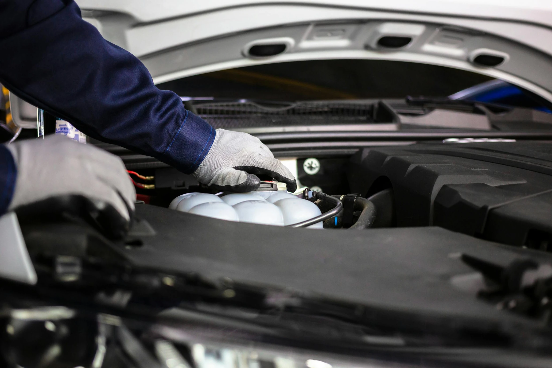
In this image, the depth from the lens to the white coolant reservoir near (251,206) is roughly 0.977 m.
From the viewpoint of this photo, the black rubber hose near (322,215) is 0.968 m away.
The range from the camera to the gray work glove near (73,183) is 0.749 m.
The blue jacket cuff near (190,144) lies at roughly 1.079 m from the camera.
